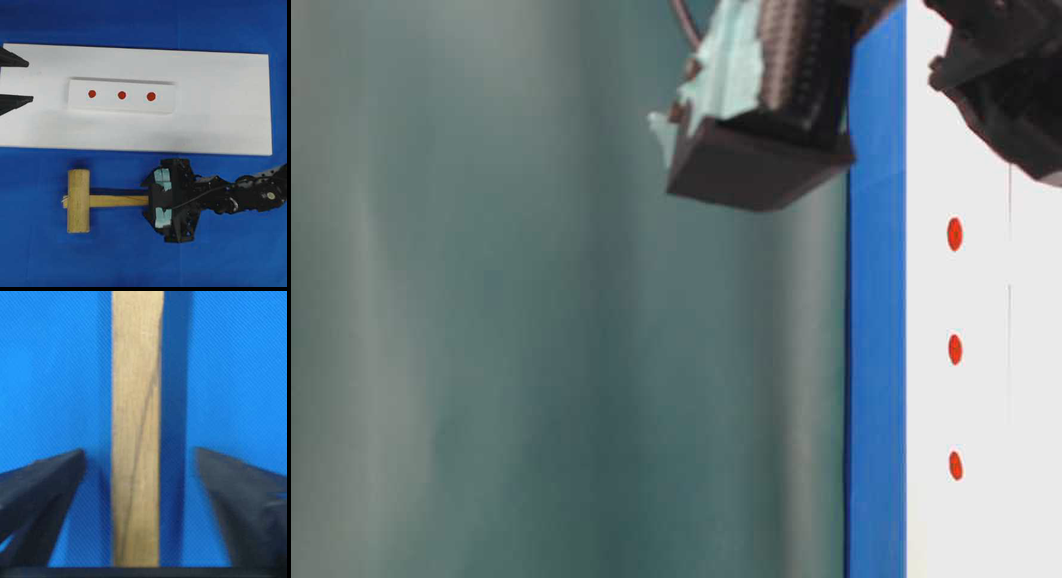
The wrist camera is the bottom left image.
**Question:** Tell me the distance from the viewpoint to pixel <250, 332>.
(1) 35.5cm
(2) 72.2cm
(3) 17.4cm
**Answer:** 3

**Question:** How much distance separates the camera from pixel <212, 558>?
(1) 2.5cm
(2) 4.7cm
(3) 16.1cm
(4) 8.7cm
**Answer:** 3

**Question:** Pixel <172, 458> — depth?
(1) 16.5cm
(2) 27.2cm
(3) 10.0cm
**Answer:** 1

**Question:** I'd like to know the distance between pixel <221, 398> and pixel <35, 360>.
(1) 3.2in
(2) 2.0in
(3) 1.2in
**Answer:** 1

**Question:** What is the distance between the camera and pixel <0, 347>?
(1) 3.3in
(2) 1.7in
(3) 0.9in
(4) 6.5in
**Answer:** 4

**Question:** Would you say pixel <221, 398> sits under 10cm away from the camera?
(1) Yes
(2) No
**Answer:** 2

